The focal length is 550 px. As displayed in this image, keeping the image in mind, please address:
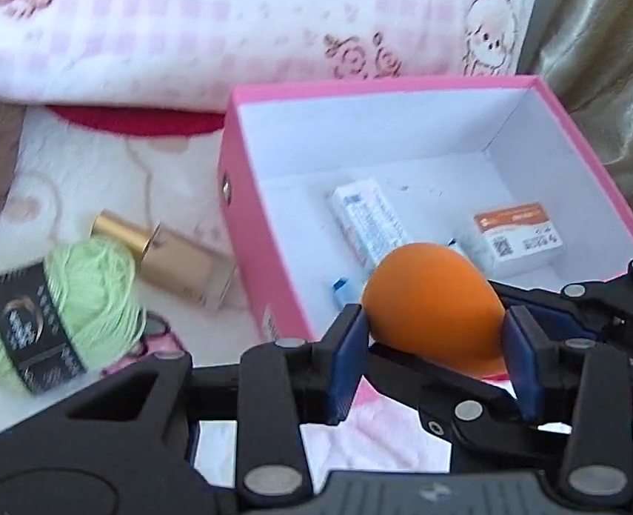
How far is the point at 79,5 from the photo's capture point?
325 mm

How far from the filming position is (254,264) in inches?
14.26

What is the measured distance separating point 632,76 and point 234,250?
0.580 meters

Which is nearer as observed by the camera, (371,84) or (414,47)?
(371,84)

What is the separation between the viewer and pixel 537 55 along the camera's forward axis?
2.276ft

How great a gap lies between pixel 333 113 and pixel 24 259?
0.260m

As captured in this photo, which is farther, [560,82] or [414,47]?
[560,82]

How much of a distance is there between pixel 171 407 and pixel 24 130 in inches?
16.66

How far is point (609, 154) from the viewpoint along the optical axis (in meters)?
0.693

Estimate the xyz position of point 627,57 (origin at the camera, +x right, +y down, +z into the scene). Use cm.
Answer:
(43.2, -27.9, 65.3)

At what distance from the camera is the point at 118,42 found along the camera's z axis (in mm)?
360

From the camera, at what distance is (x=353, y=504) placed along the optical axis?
6.1 cm

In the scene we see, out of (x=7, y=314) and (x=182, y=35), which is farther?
(x=182, y=35)

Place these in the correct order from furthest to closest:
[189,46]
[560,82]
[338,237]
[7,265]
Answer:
1. [560,82]
2. [338,237]
3. [189,46]
4. [7,265]

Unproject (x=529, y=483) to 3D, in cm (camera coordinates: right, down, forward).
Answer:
(2.5, 2.9, 6.0)

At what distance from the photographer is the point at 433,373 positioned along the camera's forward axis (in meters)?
0.137

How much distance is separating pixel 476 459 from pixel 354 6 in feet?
1.413

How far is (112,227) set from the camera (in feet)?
1.256

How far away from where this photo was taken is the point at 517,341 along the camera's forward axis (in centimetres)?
12.5

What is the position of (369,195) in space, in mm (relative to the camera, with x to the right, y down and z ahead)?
(43, -51, 450)

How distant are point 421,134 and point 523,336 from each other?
0.376 metres

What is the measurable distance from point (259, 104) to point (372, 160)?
0.147 metres

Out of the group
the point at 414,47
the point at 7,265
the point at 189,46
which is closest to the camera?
the point at 7,265
